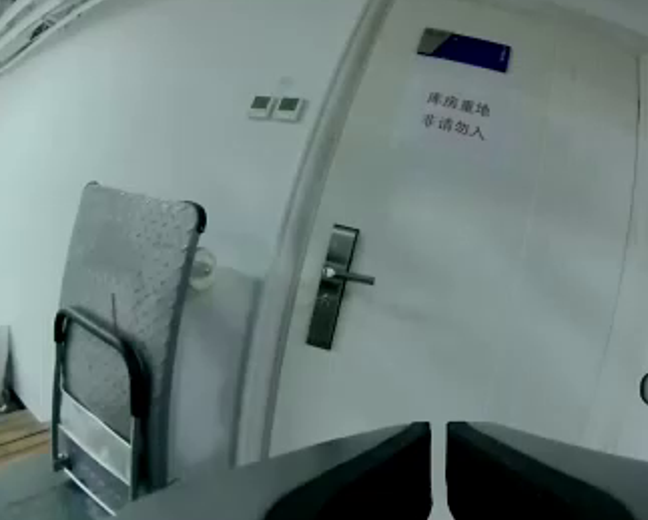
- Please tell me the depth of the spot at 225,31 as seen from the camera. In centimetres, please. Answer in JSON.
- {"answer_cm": 109}
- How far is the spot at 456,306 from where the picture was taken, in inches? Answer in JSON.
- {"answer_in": 27}
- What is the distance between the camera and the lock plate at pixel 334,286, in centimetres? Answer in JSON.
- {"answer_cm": 79}
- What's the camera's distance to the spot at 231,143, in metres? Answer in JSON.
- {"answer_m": 0.99}
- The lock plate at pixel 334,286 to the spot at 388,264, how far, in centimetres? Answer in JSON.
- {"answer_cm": 15}
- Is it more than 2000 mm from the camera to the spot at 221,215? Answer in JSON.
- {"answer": false}
